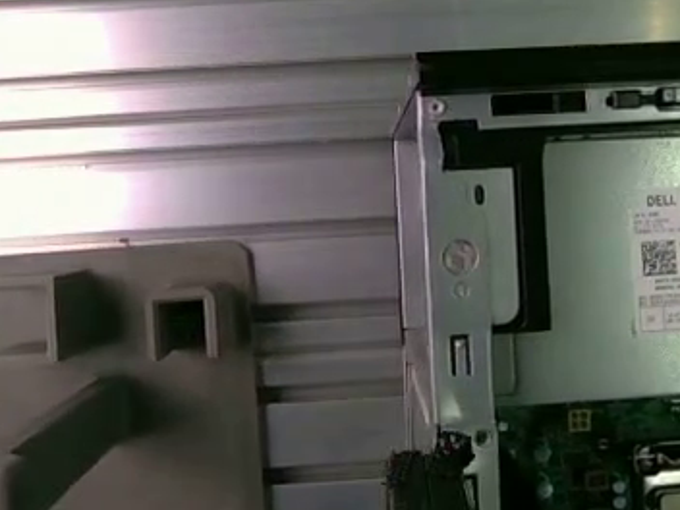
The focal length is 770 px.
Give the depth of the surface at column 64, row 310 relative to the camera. 0.349 metres
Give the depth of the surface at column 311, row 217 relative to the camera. 0.379 metres
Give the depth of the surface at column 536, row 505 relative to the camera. 0.369 metres
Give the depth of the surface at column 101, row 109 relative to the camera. 0.380 metres
